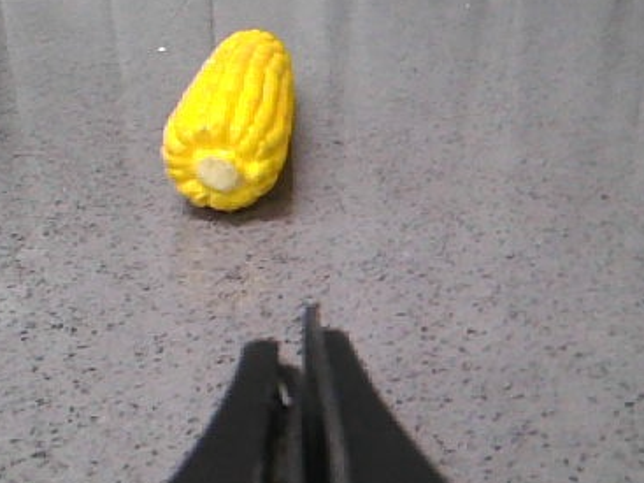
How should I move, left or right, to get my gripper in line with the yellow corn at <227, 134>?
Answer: Left
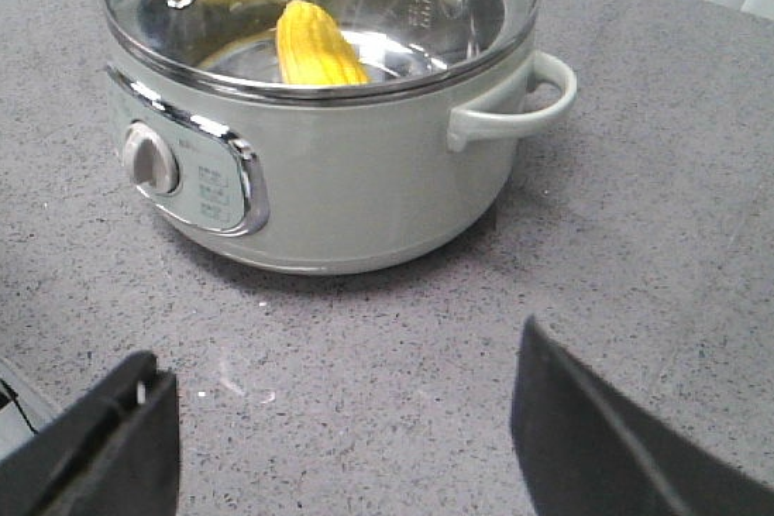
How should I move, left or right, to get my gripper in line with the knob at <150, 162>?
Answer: Left
